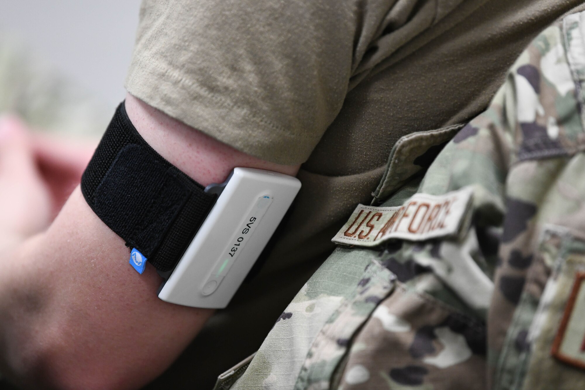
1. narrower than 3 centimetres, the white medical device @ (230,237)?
No.
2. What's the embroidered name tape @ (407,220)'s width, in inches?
0.9 inches.
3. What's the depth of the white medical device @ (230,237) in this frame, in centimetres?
40.7 centimetres.
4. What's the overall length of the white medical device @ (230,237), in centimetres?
11.0 centimetres.
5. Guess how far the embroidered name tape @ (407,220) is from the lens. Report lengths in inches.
14.3 inches.
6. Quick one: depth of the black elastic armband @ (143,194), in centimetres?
39.4 centimetres.
